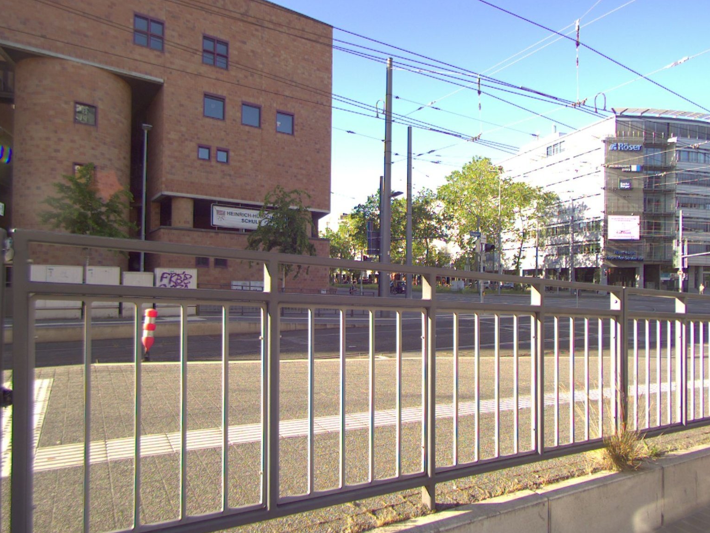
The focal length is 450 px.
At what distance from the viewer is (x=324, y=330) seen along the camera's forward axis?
11929mm

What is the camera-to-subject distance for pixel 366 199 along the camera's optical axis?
7195 centimetres

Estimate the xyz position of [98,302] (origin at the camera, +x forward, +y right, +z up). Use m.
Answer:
(12.22, -6.96, -0.93)

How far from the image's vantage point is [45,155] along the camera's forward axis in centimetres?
2468

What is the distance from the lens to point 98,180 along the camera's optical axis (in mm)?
26044

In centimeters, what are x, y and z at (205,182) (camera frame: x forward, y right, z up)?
(2927, -964, 520)

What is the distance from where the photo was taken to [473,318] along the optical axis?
16.1m

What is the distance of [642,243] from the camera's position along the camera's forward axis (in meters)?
67.5

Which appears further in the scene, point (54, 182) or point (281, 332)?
point (54, 182)

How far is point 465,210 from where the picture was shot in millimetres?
69218

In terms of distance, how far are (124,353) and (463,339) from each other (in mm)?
7100

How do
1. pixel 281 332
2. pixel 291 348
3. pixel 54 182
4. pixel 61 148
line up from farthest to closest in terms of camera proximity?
pixel 61 148, pixel 54 182, pixel 281 332, pixel 291 348

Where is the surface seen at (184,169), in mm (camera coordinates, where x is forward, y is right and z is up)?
(28591, -10770, 5844)

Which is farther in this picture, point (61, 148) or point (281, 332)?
point (61, 148)

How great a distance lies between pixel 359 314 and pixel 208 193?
17463 mm

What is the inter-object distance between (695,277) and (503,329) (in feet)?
239

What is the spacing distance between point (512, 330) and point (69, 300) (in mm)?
11792

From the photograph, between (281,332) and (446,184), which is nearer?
(281,332)

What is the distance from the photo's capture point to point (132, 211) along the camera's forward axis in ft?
109

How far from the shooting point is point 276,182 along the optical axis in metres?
32.2

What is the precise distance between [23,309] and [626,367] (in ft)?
43.9

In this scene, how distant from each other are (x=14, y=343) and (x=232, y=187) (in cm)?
2259

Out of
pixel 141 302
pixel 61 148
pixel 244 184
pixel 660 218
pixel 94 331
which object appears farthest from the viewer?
pixel 660 218
